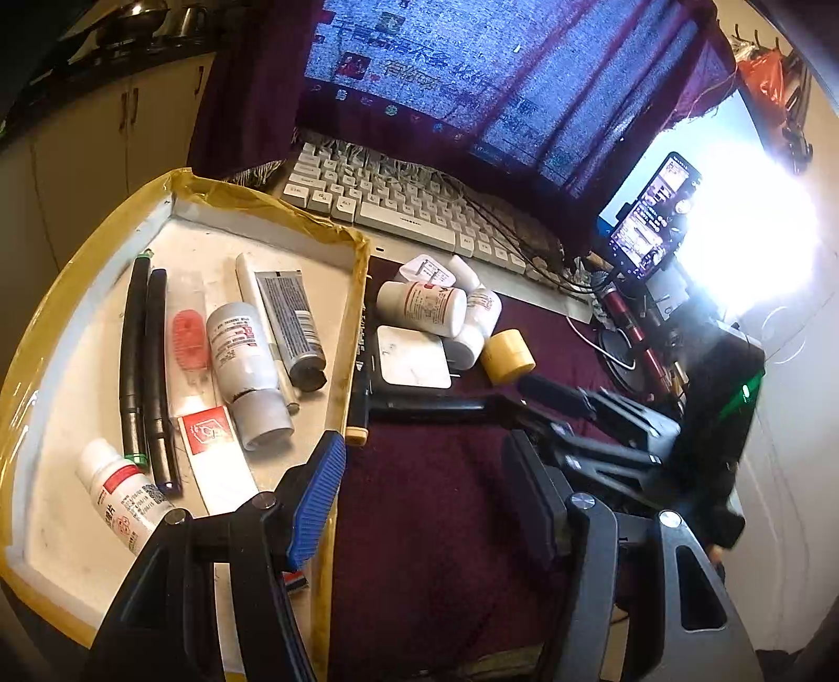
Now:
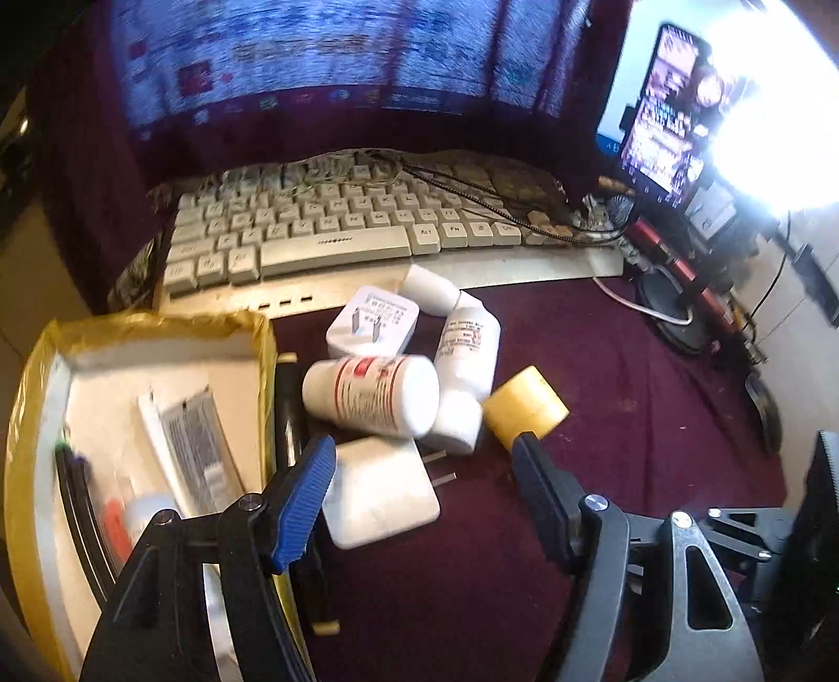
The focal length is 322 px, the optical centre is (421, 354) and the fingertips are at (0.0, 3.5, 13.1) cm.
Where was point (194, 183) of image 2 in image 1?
[318, 139]
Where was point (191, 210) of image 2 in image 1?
[311, 156]
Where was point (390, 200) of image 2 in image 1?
[449, 212]
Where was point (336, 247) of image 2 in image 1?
[409, 225]
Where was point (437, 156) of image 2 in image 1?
[486, 197]
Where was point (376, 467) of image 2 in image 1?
[418, 347]
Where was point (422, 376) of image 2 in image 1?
[463, 302]
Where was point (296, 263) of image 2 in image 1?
[381, 224]
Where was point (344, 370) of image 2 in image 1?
[417, 285]
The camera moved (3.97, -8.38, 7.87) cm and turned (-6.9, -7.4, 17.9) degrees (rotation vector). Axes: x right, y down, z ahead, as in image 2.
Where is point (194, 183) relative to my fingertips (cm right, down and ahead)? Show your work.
Same point in image 1: (318, 139)
Lens distortion: too large to triangulate
Estimated depth ≈ 18.3 cm
Right of the camera ≈ -18.2 cm
Down from the camera ≈ -13.7 cm
From the fingertips = (right, down, depth) − fingertips = (-18.2, -13.7, 18.3) − (0.0, 3.5, 13.1) = (-18.2, -17.2, 5.2) cm
Is that point where the fingertips would close? no
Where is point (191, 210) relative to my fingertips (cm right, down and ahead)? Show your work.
Same point in image 1: (311, 156)
Lens distortion: too large to triangulate
Estimated depth ≈ 18.6 cm
Right of the camera ≈ -18.0 cm
Down from the camera ≈ -11.3 cm
From the fingertips = (right, down, depth) − fingertips = (-18.0, -11.3, 18.6) − (0.0, 3.5, 13.1) = (-18.0, -14.8, 5.5) cm
Is that point where the fingertips would close? no
